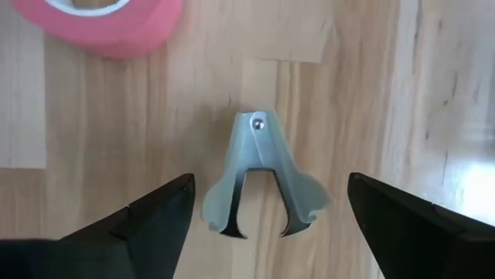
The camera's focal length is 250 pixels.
Which direction along each gripper axis, and how far, to get the fingertips on the pink tape roll?
[1] 0.06 metres right, 0.06 metres up and 0.00 metres forward
[2] 0.06 metres left, 0.06 metres up and 0.00 metres forward
[3] 0.06 metres left, 0.06 metres down and 0.00 metres forward
[4] 0.06 metres right, 0.06 metres down and 0.00 metres forward
[2] 0.06 metres left, 0.06 metres up and 0.00 metres forward
In the wrist-mounted camera's picture, how far above or below the tool's aim does the silver stapler remover appear?
0.01 metres up
